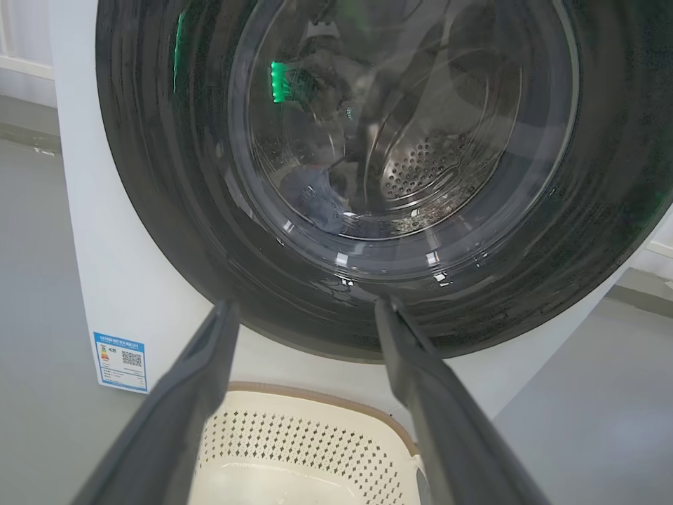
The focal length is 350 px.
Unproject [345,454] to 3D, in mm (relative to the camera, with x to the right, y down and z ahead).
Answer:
(10, 268, 459)

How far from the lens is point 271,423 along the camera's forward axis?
440mm

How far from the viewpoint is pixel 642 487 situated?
613 mm

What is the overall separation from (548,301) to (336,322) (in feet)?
0.672

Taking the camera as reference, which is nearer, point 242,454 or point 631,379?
point 242,454

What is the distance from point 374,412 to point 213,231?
0.291 metres

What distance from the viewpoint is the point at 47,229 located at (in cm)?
65.8

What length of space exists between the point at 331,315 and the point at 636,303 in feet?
4.547

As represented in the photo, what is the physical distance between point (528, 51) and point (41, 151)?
1.146 meters

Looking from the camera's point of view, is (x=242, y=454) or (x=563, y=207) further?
(x=242, y=454)

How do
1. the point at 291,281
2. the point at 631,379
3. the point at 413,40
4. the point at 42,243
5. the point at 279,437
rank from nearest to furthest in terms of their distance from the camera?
the point at 413,40 → the point at 291,281 → the point at 279,437 → the point at 42,243 → the point at 631,379

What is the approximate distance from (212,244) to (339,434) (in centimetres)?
29.9

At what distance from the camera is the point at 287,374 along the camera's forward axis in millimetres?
442

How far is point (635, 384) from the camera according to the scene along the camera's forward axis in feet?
2.860

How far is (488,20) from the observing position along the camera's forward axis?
256 millimetres

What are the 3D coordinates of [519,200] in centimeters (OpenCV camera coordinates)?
(17.1, -4.9, 32.9)

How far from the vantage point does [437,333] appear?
0.356 m

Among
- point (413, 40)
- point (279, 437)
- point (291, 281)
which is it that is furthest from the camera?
point (279, 437)

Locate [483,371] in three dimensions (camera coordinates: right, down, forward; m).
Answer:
(0.182, 0.149, 0.441)

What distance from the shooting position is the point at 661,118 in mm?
249

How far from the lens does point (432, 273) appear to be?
365 mm
